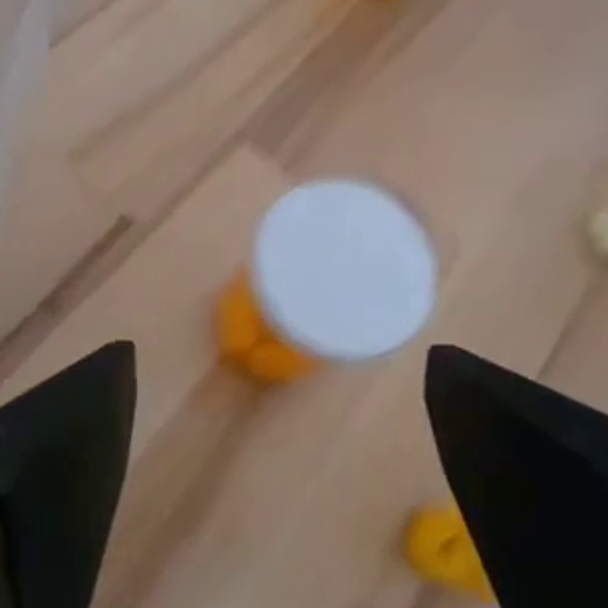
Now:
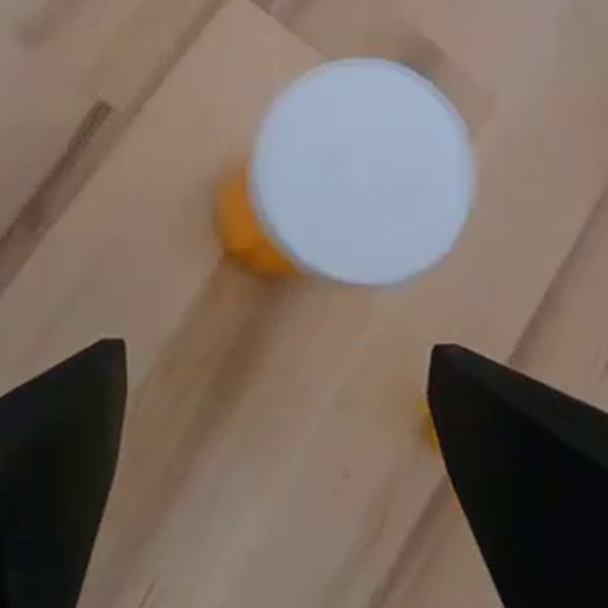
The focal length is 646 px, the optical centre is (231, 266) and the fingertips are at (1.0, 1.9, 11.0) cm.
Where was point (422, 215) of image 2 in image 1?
[395, 302]
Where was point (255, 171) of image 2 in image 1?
[257, 265]
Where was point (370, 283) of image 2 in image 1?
[354, 356]
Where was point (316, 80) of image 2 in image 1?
[309, 191]
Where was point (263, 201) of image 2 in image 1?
[264, 287]
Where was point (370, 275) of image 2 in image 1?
[355, 344]
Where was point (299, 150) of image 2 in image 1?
[294, 242]
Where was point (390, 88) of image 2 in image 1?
[369, 203]
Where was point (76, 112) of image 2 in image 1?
[102, 222]
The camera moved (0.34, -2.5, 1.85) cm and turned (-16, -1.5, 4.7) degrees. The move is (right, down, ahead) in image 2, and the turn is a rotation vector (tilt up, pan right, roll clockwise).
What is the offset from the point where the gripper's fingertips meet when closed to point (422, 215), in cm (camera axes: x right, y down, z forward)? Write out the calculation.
In image 1: (395, 302)
Lens distortion: small
Corrected for the turn = (395, 302) rotated by (16, 1.5, -4.7) degrees = (413, 104)
Parallax in y = 104 - 215 = -111 px
Pixels from centre = 104 - 266 = -162 px
Depth = (focal length * move down - pixels from centre * move ahead) / parallax = (646 * (-2.5) - (-162) * 1.85) / (-111) = (-1615 - (-299.7)) / (-111) = -1315.3 / (-111) = 11.8 cm
Right of the camera = (x - centre x) * depth / focal length = (422 - 231) * 11.8 / 646 = 3.5 cm
Down from the camera = (y - centre y) * depth / focal length = (215 - 266) * 11.8 / 646 = -0.9 cm
Offset = (right, down, depth) - fingertips = (3.5, -0.9, 11.8) - (1.0, 1.9, 11.0) = (2.5, -2.8, 0.8) cm
Between the fingers? no
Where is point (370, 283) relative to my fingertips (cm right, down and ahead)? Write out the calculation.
In image 1: (354, 356)
Lens distortion: small
Corrected for the turn = (354, 356) rotated by (16, 1.5, -4.7) degrees = (372, 163)
Parallax in y = 163 - 283 = -120 px
Pixels from centre = 163 - 266 = -103 px
Depth = (focal length * move down - pixels from centre * move ahead) / parallax = (646 * (-2.5) - (-103) * 1.85) / (-120) = (-1615 - (-190.55)) / (-120) = -1424.45 / (-120) = 11.9 cm
Right of the camera = (x - centre x) * depth / focal length = (370 - 231) * 11.9 / 646 = 2.6 cm
Down from the camera = (y - centre y) * depth / focal length = (283 - 266) * 11.9 / 646 = 0.3 cm
Offset = (right, down, depth) - fingertips = (2.6, 0.3, 11.9) - (1.0, 1.9, 11.0) = (1.6, -1.6, 0.9) cm
Between the fingers? maybe
